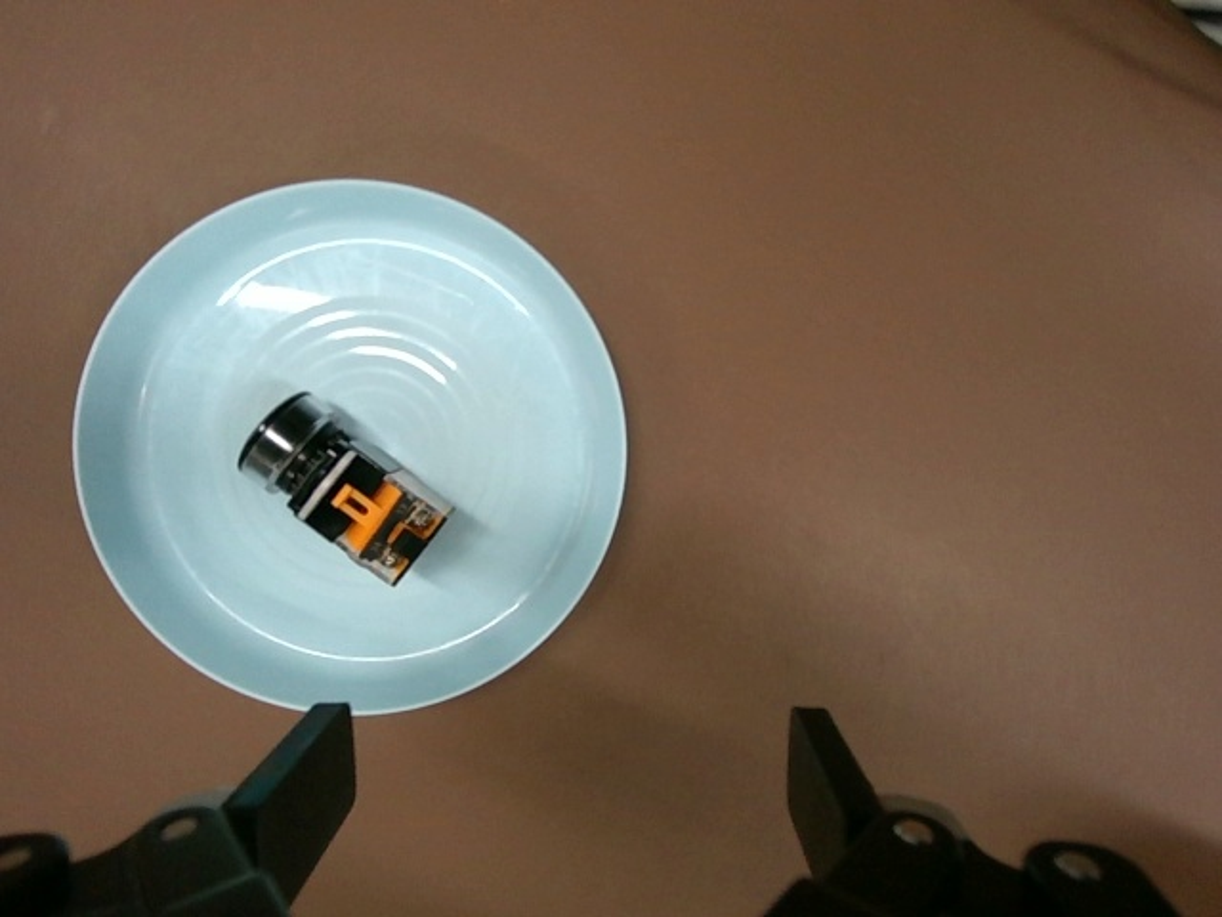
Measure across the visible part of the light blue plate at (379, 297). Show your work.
Physical span: about 18.7 cm
Edge pixels: (75, 446), (625, 446)
Apparent span = 625 - 75 = 550 px
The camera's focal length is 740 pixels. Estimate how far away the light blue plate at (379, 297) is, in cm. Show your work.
Distance from the camera = focal length * physical span / apparent span = 740 * 18.7 / 550 = 25.2 cm
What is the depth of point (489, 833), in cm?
28.7
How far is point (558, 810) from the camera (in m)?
0.290
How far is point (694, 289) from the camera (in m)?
0.288
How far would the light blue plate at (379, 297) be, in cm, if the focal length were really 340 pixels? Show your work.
Distance from the camera = focal length * physical span / apparent span = 340 * 18.7 / 550 = 11.6 cm
